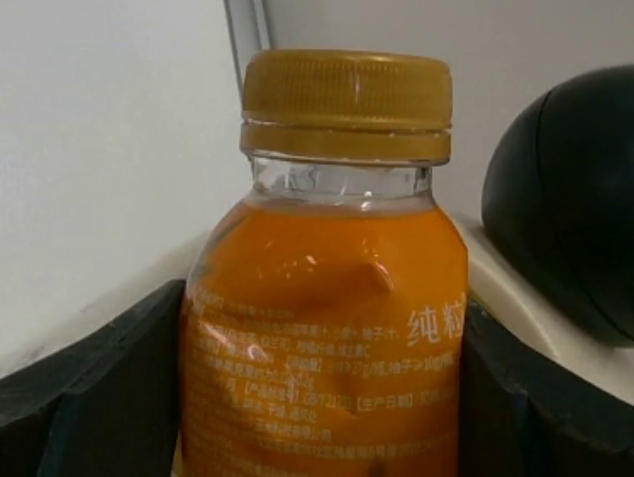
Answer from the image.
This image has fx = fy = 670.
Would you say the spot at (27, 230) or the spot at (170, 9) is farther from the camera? spot at (170, 9)
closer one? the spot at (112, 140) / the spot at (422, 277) spot at (422, 277)
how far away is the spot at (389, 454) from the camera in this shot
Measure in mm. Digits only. 109
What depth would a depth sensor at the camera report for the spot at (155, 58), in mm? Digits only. 536
